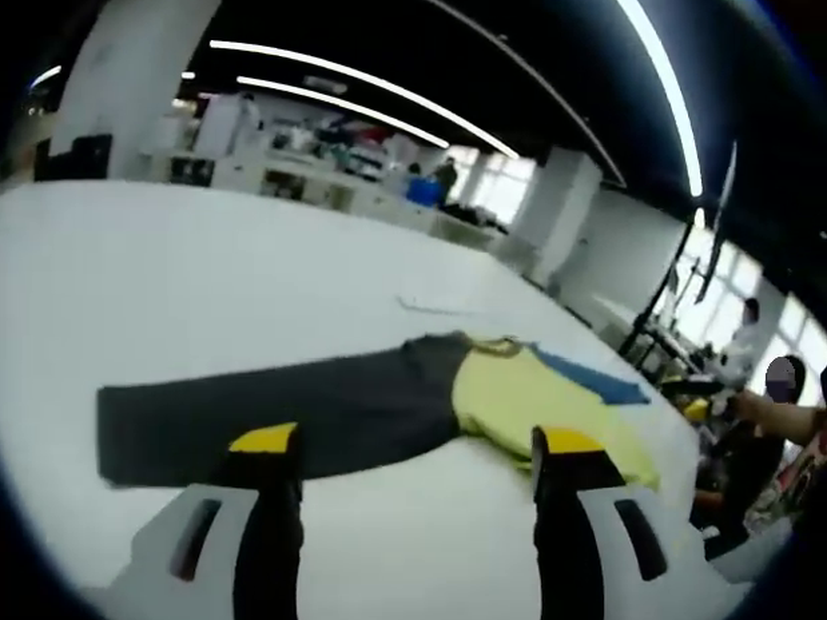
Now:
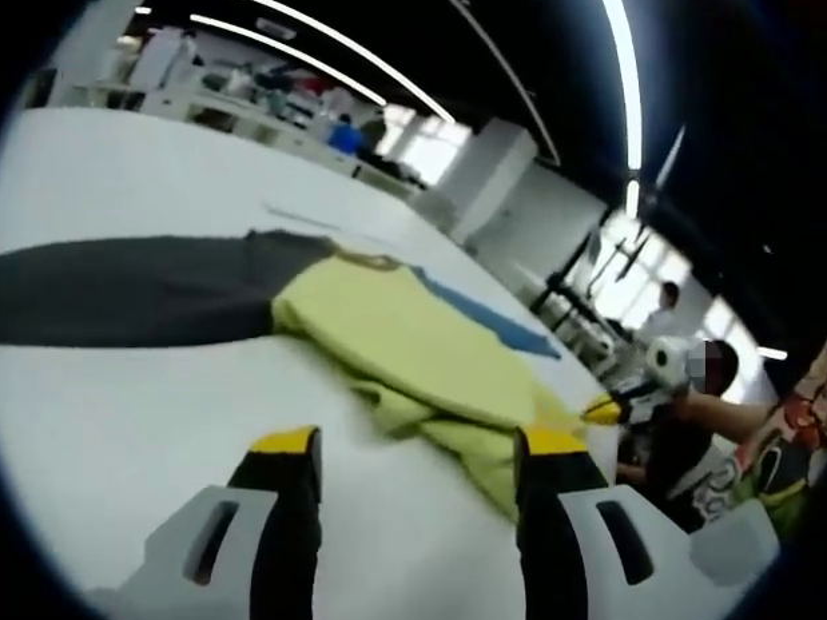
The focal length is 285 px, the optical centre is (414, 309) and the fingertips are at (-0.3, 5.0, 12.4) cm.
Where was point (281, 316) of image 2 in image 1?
[464, 424]
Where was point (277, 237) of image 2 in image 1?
[426, 342]
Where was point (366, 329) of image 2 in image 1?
[519, 420]
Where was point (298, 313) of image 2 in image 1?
[475, 418]
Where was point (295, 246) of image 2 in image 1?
[443, 349]
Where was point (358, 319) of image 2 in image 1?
[511, 412]
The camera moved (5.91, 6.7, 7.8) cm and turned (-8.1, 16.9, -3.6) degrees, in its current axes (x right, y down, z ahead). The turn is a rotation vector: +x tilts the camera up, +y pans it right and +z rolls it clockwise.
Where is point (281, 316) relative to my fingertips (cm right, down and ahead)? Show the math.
Same point in image 1: (464, 424)
Lens distortion: too large to triangulate
Estimated depth ≈ 18.4 cm
Right of the camera ≈ -9.4 cm
Down from the camera ≈ 0.4 cm
From the fingertips = (right, down, depth) - fingertips = (-9.4, 0.4, 18.4) - (-0.3, 5.0, 12.4) = (-9.1, -4.6, 6.0) cm
Would the fingertips close on that exact spot? no
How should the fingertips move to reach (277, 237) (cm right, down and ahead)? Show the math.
Same point in image 1: (426, 342)
Lens distortion: too large to triangulate
Estimated depth ≈ 27.8 cm
Right of the camera ≈ -15.0 cm
Down from the camera ≈ -7.9 cm
From the fingertips = (right, down, depth) - fingertips = (-15.0, -7.9, 27.8) - (-0.3, 5.0, 12.4) = (-14.7, -12.9, 15.4) cm
Would the fingertips close on that exact spot? no
